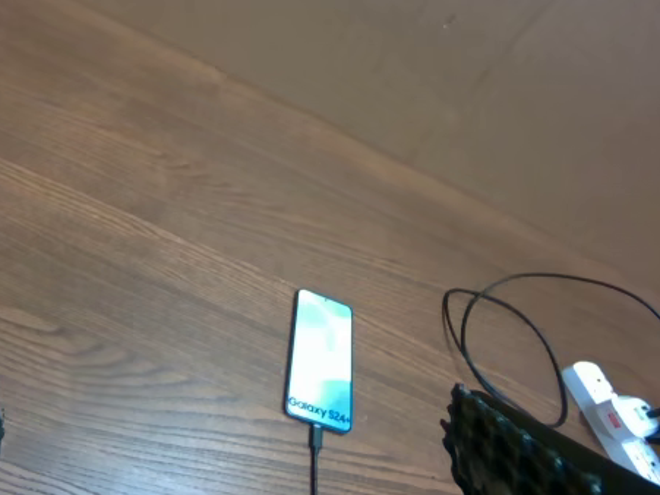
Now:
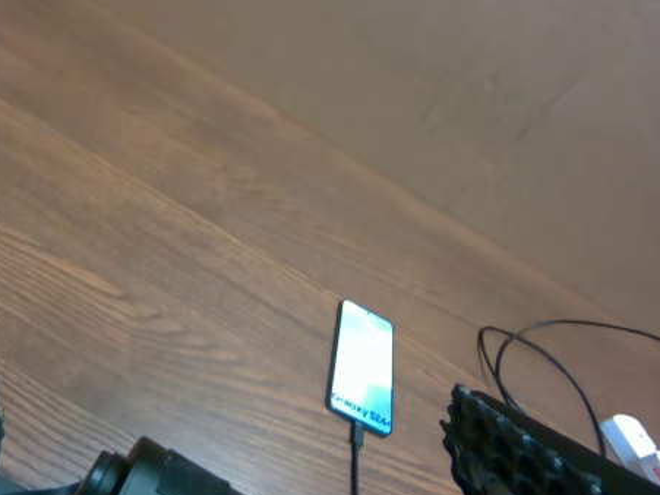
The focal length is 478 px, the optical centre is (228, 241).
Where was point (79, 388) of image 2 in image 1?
[17, 447]
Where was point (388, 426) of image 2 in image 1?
[348, 422]
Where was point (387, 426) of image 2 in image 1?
[346, 423]
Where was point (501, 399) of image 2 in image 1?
[464, 366]
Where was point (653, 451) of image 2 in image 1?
[609, 396]
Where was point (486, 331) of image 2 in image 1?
[451, 295]
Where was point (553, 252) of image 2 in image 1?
[520, 195]
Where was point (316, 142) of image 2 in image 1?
[267, 104]
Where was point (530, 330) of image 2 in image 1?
[496, 285]
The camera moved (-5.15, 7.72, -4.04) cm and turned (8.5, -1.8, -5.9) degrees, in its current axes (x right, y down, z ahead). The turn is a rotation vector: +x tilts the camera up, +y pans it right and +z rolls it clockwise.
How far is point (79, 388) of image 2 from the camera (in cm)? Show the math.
Same point in image 1: (17, 447)
Lens distortion: small
Without the rotation = (17, 447) rotated by (-8.5, 1.8, 5.9) degrees = (-5, 509)
Parallax in y = 509 - 388 = 121 px
Pixels from centre = 509 - 241 = 268 px
Depth = (focal length * move down - pixels from centre * move ahead) / parallax = (478 * 7.72 - 268 * (-4.04)) / 121 = (3690.16 - (-1082.72)) / 121 = 4772.88 / 121 = 39.4 cm
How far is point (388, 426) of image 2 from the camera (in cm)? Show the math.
Same point in image 1: (348, 422)
Lens distortion: small
Without the rotation = (348, 422) rotated by (-8.5, 1.8, 5.9) degrees = (349, 524)
Parallax in y = 524 - 426 = 98 px
Pixels from centre = 524 - 241 = 283 px
Depth = (focal length * move down - pixels from centre * move ahead) / parallax = (478 * 7.72 - 283 * (-4.04)) / 98 = (3690.16 - (-1143.32)) / 98 = 4833.48 / 98 = 49.3 cm
